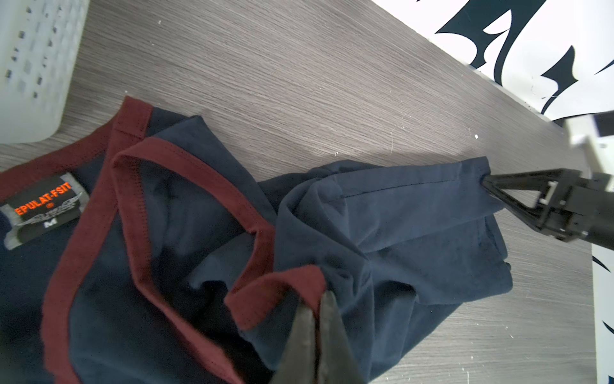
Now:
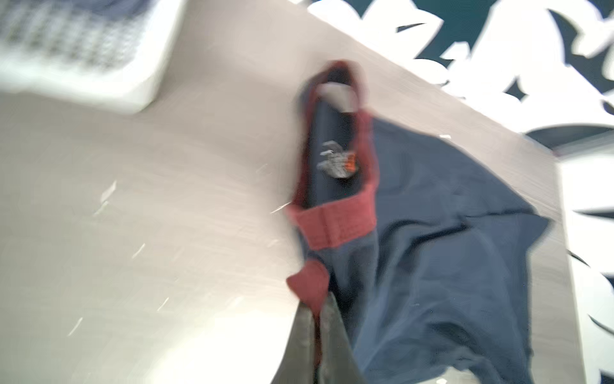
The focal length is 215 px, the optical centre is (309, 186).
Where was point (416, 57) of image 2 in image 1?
[442, 30]
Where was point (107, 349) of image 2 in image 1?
out of view
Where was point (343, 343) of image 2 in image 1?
on the gripper
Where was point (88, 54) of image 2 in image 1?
out of view
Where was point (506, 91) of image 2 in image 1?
[545, 74]
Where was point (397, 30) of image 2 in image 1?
out of view
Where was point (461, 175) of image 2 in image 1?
hidden
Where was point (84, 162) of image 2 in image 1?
out of view
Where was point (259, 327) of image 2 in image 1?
out of view
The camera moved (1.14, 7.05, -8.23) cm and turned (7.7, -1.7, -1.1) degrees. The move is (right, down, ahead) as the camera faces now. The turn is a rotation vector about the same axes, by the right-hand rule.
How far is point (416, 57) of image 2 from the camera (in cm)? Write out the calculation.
Same point in image 1: (442, 30)
Lens distortion: small, but non-square pixels can throw off triangulation
Estimated depth ≈ 46.3 cm
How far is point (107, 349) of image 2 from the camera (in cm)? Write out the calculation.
Same point in image 1: out of view, so can't triangulate
Estimated depth ≈ 20.1 cm
